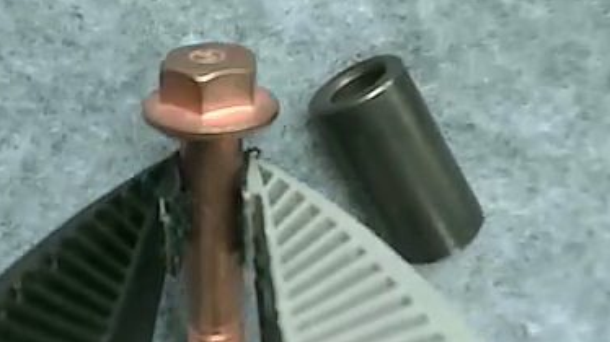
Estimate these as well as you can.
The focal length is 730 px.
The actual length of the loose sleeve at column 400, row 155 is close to 4 cm.
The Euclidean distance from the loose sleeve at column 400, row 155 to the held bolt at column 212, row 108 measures 3 cm.
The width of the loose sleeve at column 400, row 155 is 2 cm.
